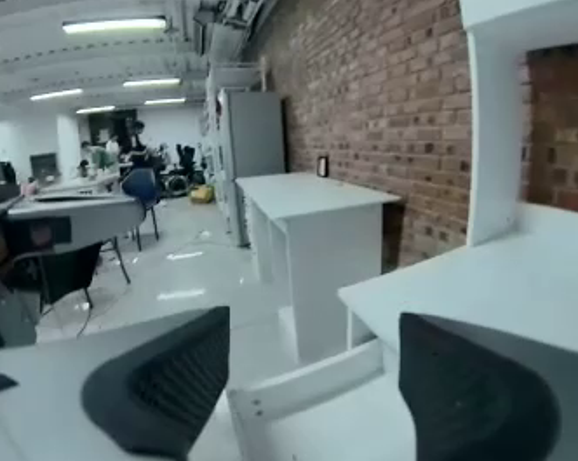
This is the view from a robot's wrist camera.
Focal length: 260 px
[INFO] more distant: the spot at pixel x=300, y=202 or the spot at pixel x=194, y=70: The spot at pixel x=194, y=70
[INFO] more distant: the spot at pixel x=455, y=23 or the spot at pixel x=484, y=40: The spot at pixel x=455, y=23
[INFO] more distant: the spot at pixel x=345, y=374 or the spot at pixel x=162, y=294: The spot at pixel x=162, y=294
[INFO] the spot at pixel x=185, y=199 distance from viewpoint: 4752 mm
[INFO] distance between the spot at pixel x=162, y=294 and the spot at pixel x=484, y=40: 2167 mm
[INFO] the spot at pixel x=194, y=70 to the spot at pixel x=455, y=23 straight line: 4950 mm
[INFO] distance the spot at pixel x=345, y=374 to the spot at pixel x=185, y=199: 4810 mm
